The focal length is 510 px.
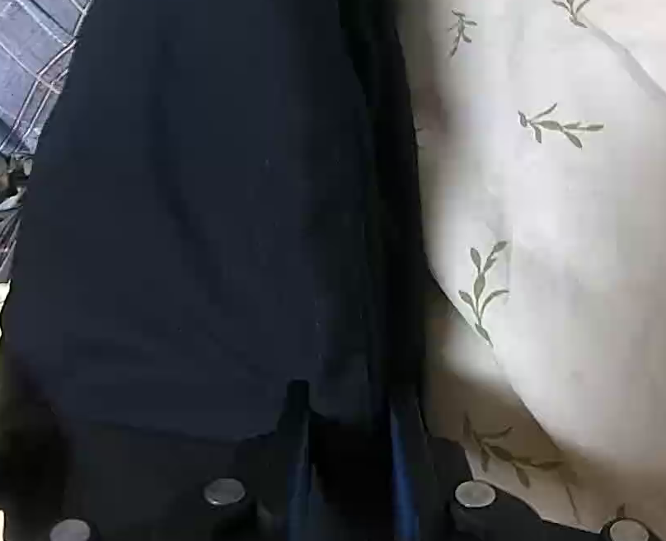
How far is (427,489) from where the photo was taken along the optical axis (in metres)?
0.08

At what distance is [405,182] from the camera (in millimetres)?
143

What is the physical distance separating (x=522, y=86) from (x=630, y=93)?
0.03 meters

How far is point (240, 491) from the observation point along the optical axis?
8.0 cm

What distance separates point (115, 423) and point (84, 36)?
20.3cm

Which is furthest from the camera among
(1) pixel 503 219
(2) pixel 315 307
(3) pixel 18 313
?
(3) pixel 18 313

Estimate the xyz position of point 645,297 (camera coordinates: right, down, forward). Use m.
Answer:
(0.070, 0.006, 0.098)

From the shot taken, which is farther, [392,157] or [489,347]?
[392,157]

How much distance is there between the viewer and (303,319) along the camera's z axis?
107 mm

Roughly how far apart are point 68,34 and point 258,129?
335mm

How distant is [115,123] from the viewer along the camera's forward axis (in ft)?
0.57

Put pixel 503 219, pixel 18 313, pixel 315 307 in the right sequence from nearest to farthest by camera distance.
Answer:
pixel 315 307 < pixel 503 219 < pixel 18 313

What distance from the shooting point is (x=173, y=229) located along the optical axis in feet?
0.45

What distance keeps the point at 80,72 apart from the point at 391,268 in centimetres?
19.5

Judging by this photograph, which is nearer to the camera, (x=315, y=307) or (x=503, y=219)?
(x=315, y=307)

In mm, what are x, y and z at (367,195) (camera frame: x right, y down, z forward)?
(8, -17, 116)

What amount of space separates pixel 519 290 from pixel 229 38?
10.9cm

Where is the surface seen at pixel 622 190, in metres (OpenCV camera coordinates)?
(0.071, -0.020, 0.109)

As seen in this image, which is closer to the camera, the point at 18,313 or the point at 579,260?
the point at 579,260

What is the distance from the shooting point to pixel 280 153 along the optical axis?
11.6cm

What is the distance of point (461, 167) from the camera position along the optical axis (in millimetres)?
143

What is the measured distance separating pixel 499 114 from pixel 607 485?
107 millimetres

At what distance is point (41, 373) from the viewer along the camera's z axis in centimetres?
17.7
